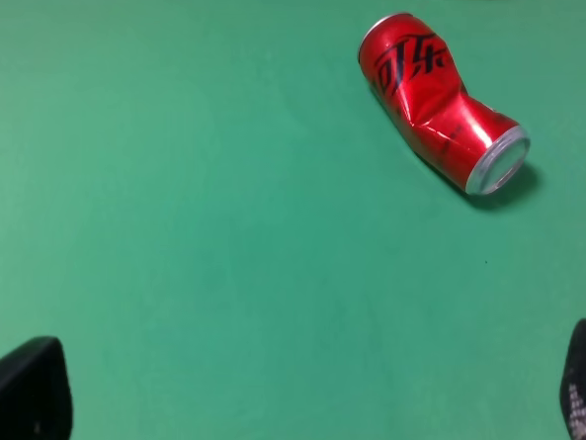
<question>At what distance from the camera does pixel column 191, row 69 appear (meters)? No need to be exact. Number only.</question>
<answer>0.49</answer>
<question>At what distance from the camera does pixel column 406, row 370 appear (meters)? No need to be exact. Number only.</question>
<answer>0.35</answer>
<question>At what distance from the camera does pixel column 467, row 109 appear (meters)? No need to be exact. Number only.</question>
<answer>0.39</answer>
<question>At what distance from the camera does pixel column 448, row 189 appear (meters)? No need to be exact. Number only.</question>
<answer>0.42</answer>
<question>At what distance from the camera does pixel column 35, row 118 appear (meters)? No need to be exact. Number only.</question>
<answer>0.47</answer>
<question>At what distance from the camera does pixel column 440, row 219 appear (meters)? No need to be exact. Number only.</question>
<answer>0.40</answer>
